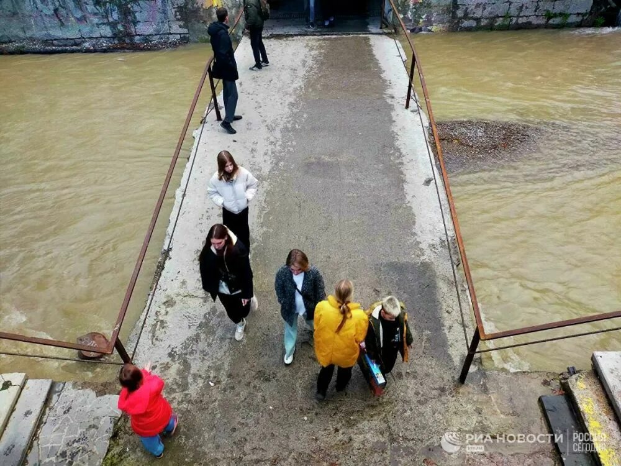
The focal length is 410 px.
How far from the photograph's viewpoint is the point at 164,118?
8852 millimetres

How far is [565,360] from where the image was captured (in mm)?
4340

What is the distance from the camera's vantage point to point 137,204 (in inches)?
266

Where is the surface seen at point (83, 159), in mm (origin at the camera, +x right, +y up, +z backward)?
(-4284, 1377, -7715)

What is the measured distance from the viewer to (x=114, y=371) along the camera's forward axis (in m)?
4.05

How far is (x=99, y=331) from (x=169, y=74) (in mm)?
7814

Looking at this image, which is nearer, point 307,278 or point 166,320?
point 307,278

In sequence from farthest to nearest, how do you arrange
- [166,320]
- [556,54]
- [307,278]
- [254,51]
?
[556,54]
[254,51]
[166,320]
[307,278]

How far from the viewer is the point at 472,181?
685 cm

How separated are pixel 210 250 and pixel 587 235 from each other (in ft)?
17.5

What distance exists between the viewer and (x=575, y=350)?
4.44 metres

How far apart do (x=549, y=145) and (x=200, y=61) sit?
8.79 meters

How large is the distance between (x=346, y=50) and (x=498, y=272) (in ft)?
20.4

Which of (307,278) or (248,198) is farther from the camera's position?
(248,198)

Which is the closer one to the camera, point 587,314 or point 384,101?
point 587,314

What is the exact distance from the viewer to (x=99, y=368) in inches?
165

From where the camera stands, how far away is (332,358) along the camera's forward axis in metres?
3.14

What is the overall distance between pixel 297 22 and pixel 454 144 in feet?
21.4

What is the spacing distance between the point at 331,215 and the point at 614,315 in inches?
119

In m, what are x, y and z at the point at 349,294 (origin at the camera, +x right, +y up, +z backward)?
(0.27, -0.43, -2.83)

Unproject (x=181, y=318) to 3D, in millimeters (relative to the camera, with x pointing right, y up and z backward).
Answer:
(-1323, -872, -4176)

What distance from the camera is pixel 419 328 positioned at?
3.96 metres

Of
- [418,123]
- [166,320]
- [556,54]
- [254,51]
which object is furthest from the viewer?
[556,54]
